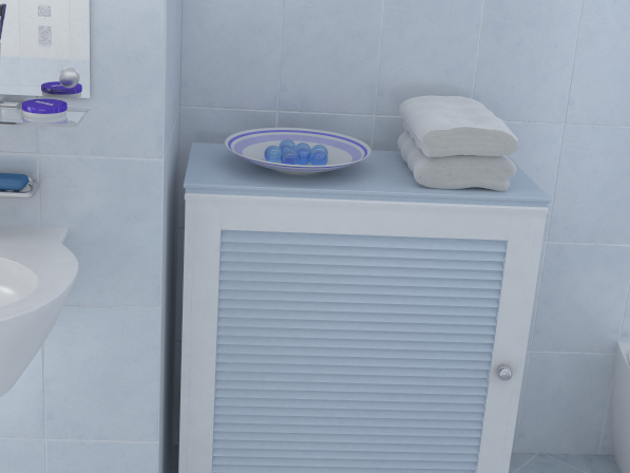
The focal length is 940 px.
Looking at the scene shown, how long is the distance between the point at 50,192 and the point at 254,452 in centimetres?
82

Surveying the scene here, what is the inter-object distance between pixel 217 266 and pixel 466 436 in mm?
748

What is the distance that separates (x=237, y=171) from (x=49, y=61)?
51 centimetres

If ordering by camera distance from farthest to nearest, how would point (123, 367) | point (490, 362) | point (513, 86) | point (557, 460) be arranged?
point (557, 460), point (513, 86), point (490, 362), point (123, 367)

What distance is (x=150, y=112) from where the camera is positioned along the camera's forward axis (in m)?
1.88

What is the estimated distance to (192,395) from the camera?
7.27 ft

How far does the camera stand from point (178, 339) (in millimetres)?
2613

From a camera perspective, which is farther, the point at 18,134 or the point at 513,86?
the point at 513,86

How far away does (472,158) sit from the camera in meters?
2.08

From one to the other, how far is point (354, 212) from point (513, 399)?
622mm

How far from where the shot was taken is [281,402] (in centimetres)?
224

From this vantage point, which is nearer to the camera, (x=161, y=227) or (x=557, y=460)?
(x=161, y=227)

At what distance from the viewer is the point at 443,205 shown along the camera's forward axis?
2.09 m

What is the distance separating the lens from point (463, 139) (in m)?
2.05

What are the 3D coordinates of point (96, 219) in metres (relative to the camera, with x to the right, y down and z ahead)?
(-0.46, -0.04, 1.95)

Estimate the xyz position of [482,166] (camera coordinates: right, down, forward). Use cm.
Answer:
(37, -16, 209)

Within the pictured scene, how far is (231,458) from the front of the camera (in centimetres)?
229

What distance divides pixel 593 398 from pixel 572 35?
1.07 m

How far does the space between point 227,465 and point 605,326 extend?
1151 millimetres

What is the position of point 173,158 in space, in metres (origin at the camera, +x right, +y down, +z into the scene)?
(-0.34, -0.19, 2.22)

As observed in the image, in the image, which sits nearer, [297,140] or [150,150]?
[150,150]

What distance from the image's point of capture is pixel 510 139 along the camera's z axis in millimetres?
2060

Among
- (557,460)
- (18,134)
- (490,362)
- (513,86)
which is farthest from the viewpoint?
(557,460)
